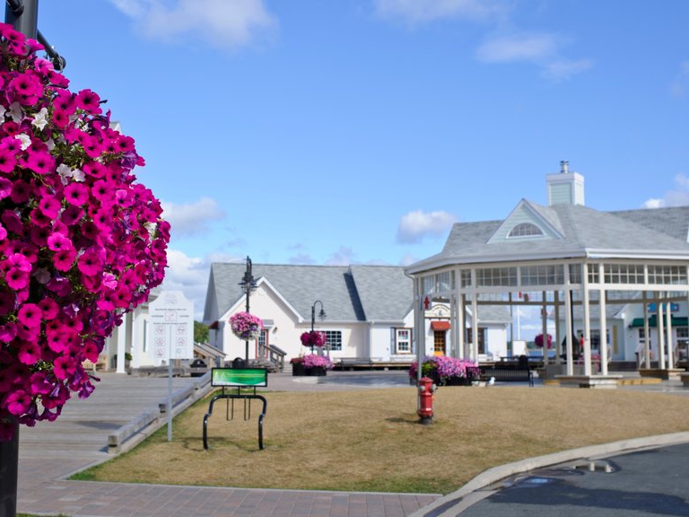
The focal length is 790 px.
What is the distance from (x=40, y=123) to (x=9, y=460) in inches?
68.3

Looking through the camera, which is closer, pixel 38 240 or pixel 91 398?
pixel 38 240

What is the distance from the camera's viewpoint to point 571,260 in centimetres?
2471

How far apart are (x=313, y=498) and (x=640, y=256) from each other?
1870 cm

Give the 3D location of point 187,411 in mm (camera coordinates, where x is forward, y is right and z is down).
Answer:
(17297, -3462, 3382)

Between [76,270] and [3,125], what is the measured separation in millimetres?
685

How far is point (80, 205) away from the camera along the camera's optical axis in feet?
10.9

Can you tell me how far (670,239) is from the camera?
2739 cm

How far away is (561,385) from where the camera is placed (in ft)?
81.3

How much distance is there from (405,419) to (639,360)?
3059 centimetres

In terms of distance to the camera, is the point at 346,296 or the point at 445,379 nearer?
the point at 445,379

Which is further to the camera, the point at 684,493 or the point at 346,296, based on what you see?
the point at 346,296

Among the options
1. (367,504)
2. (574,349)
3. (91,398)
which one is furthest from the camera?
(574,349)

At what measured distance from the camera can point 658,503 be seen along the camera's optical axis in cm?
839

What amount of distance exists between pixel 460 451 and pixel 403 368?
34451 mm

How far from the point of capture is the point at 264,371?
44.1 feet

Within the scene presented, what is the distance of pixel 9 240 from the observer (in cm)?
320

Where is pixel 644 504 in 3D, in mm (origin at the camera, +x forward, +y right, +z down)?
(8344, 3155, 2590)

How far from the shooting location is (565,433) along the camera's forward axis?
1389 cm

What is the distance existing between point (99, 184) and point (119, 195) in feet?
0.73

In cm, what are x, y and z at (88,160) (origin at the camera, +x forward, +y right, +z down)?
(351, -115, -44)

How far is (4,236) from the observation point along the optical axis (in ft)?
10.3

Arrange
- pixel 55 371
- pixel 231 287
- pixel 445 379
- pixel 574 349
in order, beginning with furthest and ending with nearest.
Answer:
pixel 231 287 > pixel 574 349 > pixel 445 379 > pixel 55 371
